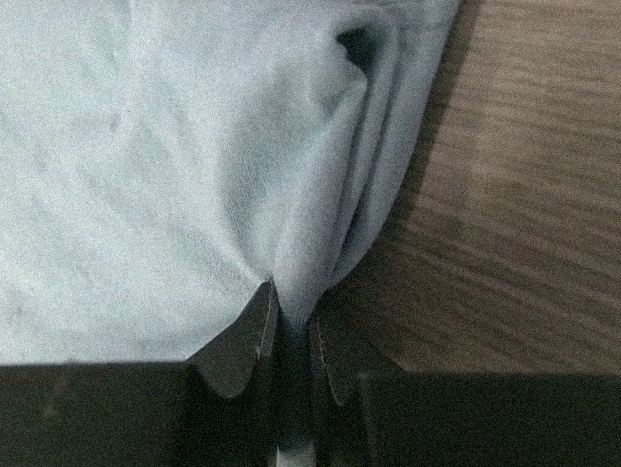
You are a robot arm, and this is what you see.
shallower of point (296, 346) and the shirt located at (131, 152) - point (296, 346)
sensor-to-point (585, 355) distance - 11 centimetres
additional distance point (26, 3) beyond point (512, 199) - 7 centimetres
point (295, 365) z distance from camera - 12 centimetres
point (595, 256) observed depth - 10 centimetres
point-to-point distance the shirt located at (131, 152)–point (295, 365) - 9 centimetres
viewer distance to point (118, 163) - 17 centimetres
